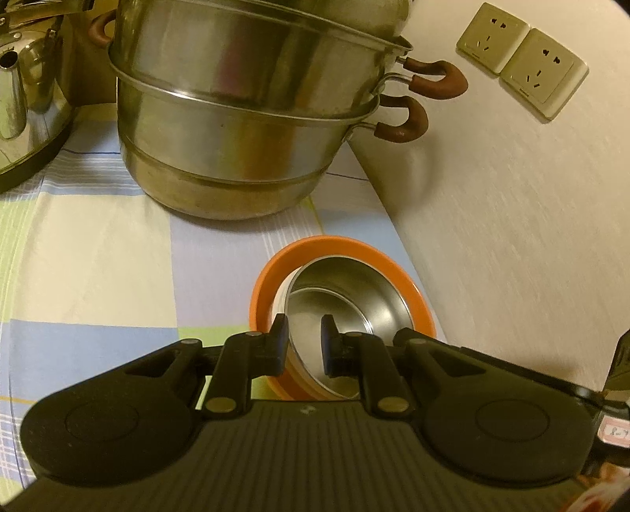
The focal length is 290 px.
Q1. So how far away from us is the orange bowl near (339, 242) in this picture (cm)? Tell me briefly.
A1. Looks like 23.5 cm.

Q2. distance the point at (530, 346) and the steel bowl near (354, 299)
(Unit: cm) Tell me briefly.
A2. That's roughly 20.2 cm.

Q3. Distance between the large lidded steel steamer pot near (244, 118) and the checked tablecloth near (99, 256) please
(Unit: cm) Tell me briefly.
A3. Somewhere around 18.4 cm.

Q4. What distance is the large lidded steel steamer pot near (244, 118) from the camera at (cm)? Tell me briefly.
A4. Around 19.0 cm.

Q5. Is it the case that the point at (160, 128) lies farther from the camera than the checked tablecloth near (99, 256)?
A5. no

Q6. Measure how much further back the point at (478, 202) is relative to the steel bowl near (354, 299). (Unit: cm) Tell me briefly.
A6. 6.2 cm, approximately.

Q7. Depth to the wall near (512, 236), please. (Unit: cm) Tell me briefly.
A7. 25.8 cm.

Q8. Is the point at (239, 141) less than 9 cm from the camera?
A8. no

